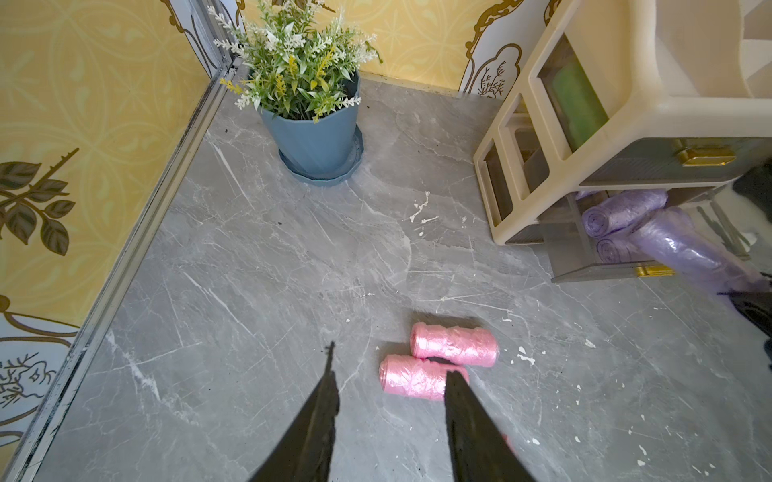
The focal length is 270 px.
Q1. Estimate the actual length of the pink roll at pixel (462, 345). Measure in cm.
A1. about 10.5 centimeters

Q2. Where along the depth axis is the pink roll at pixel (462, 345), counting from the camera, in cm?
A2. about 32.1 centimeters

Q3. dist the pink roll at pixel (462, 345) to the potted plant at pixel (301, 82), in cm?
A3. about 33.0 centimeters

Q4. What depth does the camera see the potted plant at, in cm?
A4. about 28.5 centimeters

